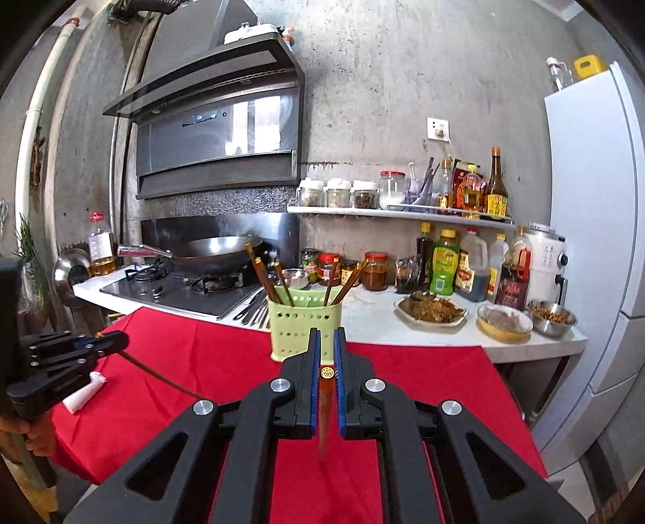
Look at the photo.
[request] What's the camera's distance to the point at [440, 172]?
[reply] 72.7 cm
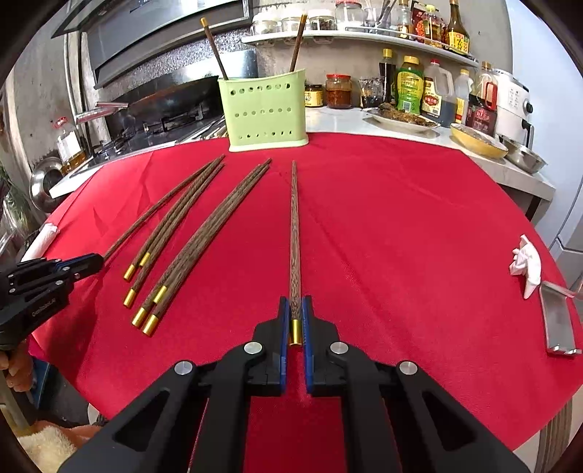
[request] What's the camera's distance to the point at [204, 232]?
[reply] 19.7 cm
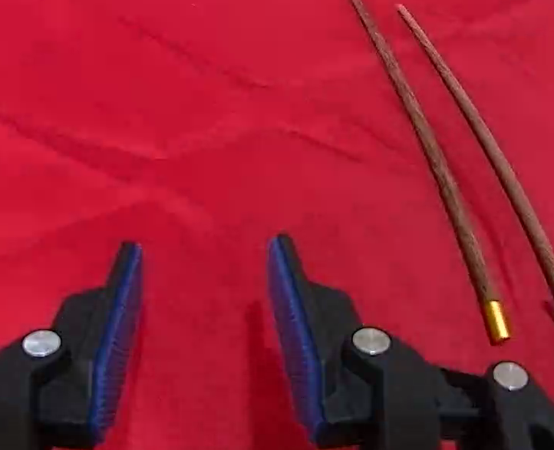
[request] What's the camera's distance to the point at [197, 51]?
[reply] 24.0 cm
